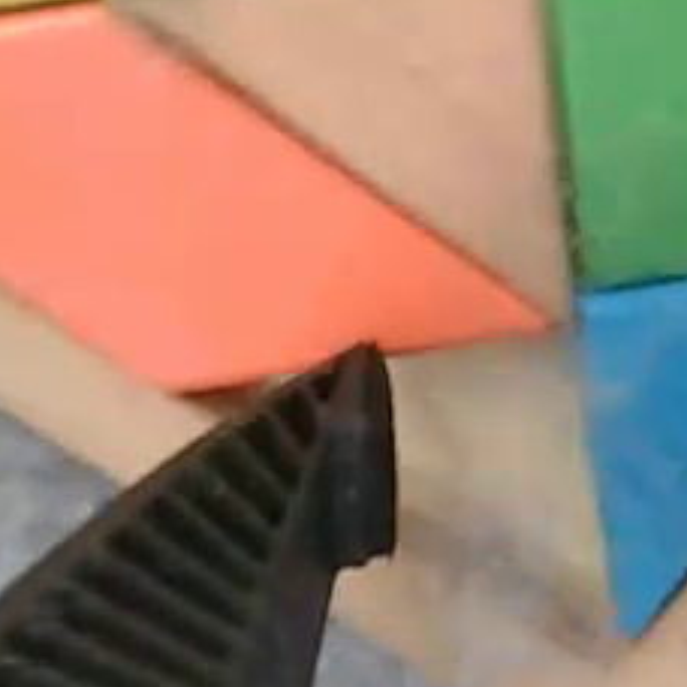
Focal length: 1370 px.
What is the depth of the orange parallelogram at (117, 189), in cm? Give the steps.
Real size ≈ 2.8 cm
Edges: (39, 307), (198, 69)
Apparent size = √((198 - 39)² + (307 - 69)²) = 286 px
Depth = focal length × real size / apparent size = 1370 × 2.8 / 286 = 13.4 cm
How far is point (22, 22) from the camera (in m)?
0.127
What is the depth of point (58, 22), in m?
0.127
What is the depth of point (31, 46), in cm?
12.8
